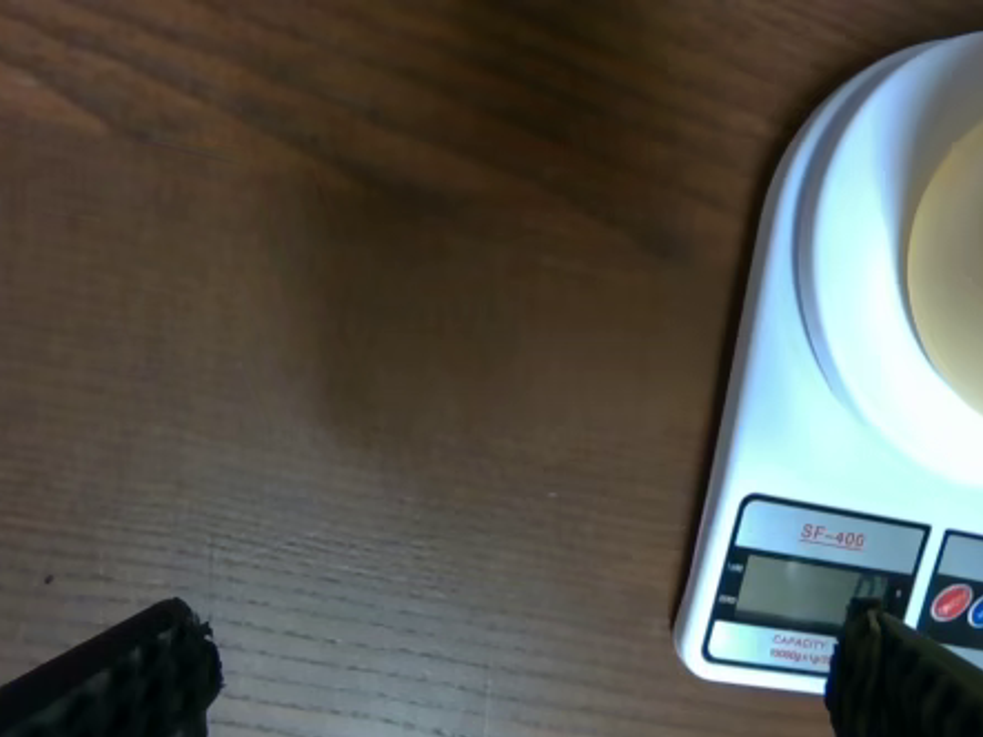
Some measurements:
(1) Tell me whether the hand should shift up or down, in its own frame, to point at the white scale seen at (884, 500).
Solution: down
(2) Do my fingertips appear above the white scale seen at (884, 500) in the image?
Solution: no
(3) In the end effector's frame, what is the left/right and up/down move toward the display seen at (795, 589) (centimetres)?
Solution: 8.4 centimetres to the right, 8.2 centimetres down
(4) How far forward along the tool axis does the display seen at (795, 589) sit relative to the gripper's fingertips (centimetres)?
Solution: 10.8 centimetres
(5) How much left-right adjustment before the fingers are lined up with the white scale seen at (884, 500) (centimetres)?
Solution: 11.3 centimetres to the right
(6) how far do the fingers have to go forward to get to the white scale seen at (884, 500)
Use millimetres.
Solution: 122 millimetres
